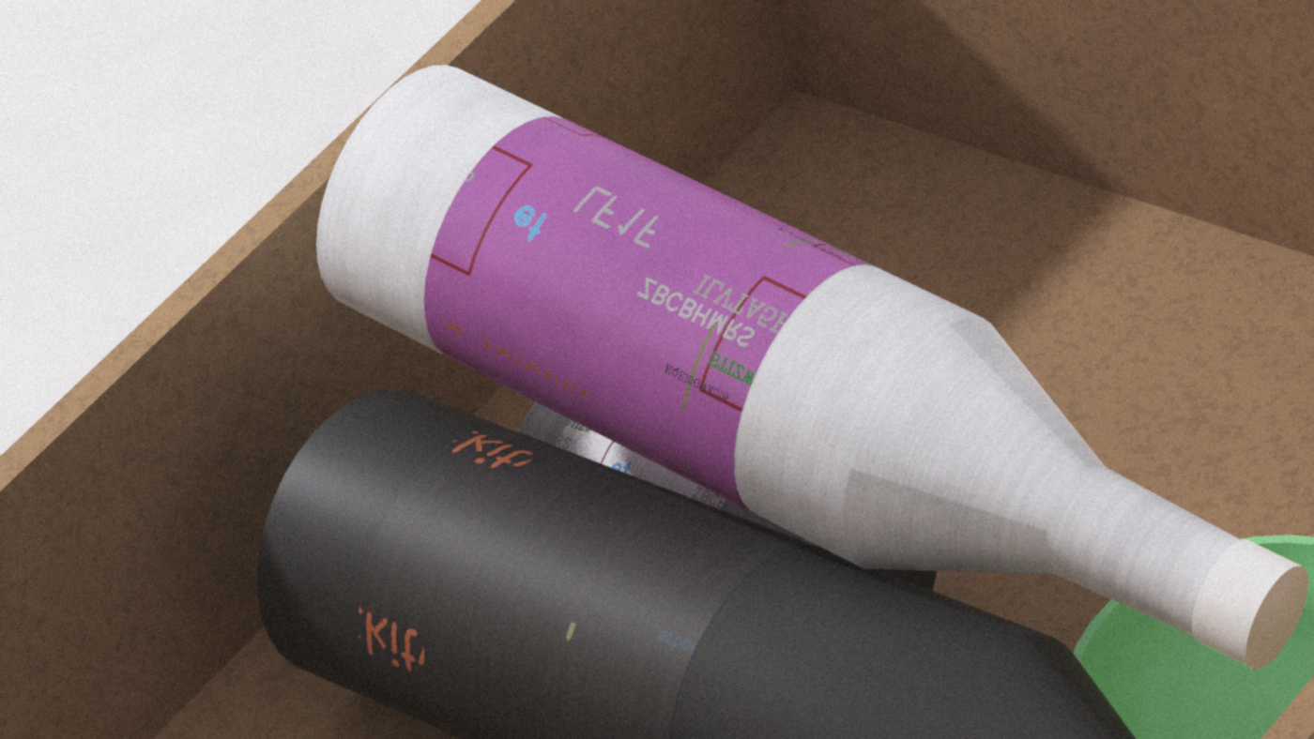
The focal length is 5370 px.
What's the depth to the bottle at column 756, row 360? Roughly 4.8 feet.
Distance from camera to the spot at column 1183, row 652: does it exceed 6.4 feet? Reply YES or NO. NO.
How far is the spot at column 631, row 564 to the bottle at column 756, row 360? Roughly 0.2 feet.
Compute the norm of the vector from the spot at column 834, row 465 to the spot at column 195, row 333. Roughly 0.7 feet.
